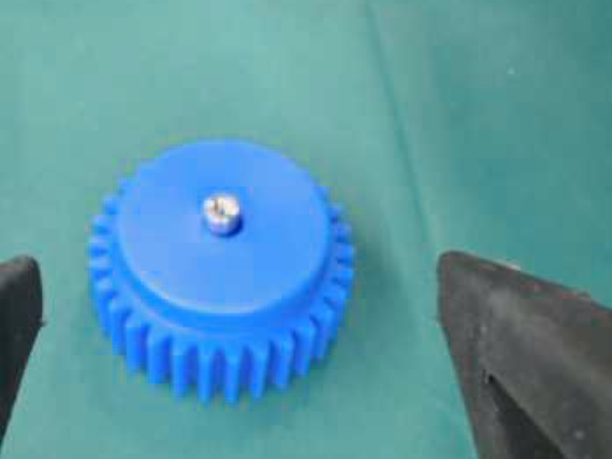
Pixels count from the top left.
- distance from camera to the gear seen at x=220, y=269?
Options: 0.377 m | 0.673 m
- 0.377 m
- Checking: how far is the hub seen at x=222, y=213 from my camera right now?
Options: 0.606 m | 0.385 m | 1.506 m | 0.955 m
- 0.385 m
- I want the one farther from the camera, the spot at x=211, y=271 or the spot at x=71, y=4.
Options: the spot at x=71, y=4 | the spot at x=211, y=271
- the spot at x=71, y=4
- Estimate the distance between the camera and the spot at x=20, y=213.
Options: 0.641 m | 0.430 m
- 0.430 m
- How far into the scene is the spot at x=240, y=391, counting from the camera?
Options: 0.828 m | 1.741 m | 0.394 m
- 0.394 m
